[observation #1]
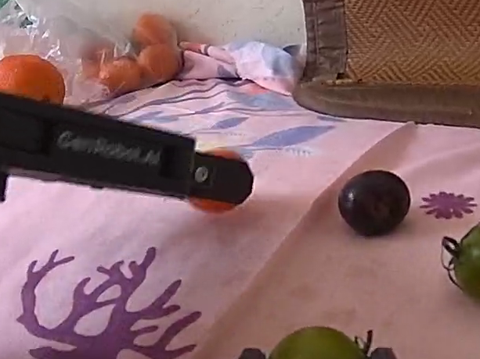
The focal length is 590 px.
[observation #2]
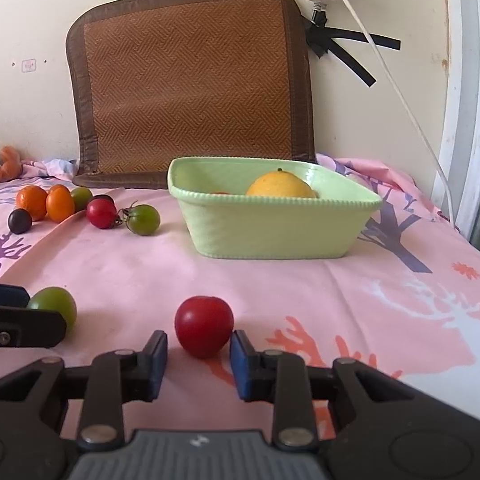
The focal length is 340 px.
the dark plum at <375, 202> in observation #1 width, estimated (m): 0.03
